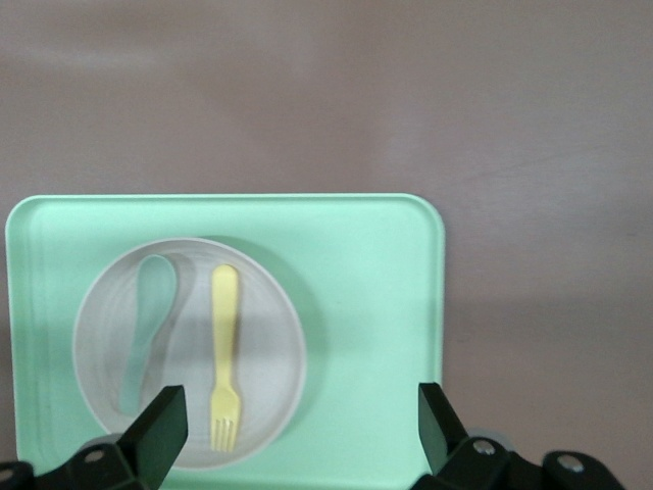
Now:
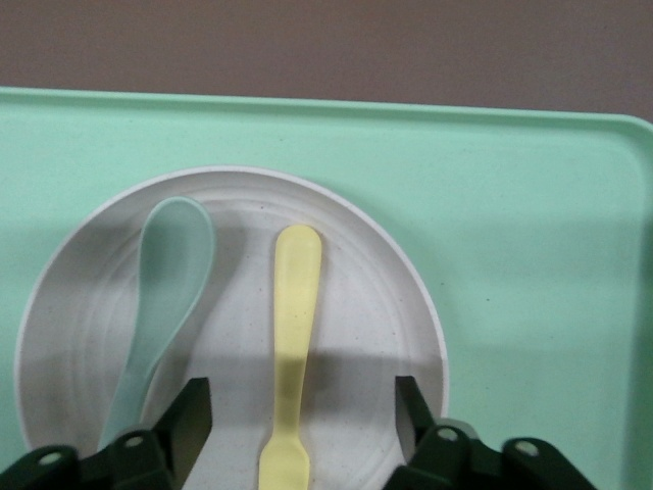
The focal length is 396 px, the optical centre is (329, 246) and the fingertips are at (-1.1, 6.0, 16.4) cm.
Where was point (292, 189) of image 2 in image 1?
[216, 247]
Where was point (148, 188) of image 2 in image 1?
[138, 249]
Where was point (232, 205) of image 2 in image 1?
[186, 255]
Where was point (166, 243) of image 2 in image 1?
[150, 280]
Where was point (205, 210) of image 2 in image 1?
[169, 261]
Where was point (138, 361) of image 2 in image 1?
[139, 341]
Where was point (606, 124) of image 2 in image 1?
[397, 198]
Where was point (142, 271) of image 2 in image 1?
[138, 295]
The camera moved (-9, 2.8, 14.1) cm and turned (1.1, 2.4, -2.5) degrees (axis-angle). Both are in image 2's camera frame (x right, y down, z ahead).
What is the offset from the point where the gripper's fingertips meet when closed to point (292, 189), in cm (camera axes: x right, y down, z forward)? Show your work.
In image 1: (216, 247)
Lens distortion: small
With the camera's turn undone = (216, 247) rotated by (-1.1, -2.4, 2.5) degrees = (198, 249)
Disparity in x = 198 - 292 = -94 px
Pixels from centre = 198 - 329 = -131 px
Depth = (focal length * move right - pixels from centre * move ahead) / disparity = (396 * (-9) - (-131) * 14.1) / (-94) = (-3564 - (-1847.1)) / (-94) = -1716.9 / (-94) = 18.3 cm
Right of the camera = (x - centre x) * depth / focal length = (292 - 329) * 18.3 / 396 = -1.7 cm
Down from the camera = (y - centre y) * depth / focal length = (189 - 246) * 18.3 / 396 = -2.6 cm
From the fingertips = (right, down, depth) - fingertips = (-1.7, -2.6, 18.3) - (-1.1, 6.0, 16.4) = (-0.6, -8.6, 1.9) cm
Between the fingers? no
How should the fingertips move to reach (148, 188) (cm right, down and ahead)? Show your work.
In image 1: (138, 249)
Lens distortion: small
With the camera's turn undone = (138, 249) rotated by (-1.1, -2.4, 2.5) degrees = (117, 248)
Disparity in y = 248 - 188 = 60 px
Pixels from centre = 248 - 246 = 2 px
Depth = (focal length * move down - pixels from centre * move ahead) / disparity = (396 * 2.8 - 2 * 14.1) / 60 = (1108.8 - 28.2) / 60 = 1080.6 / 60 = 18.0 cm
Right of the camera = (x - centre x) * depth / focal length = (148 - 329) * 18.0 / 396 = -8.2 cm
Down from the camera = (y - centre y) * depth / focal length = (188 - 246) * 18.0 / 396 = -2.6 cm
From the fingertips = (right, down, depth) - fingertips = (-8.2, -2.6, 18.0) - (-1.1, 6.0, 16.4) = (-7.1, -8.6, 1.6) cm
Between the fingers? no
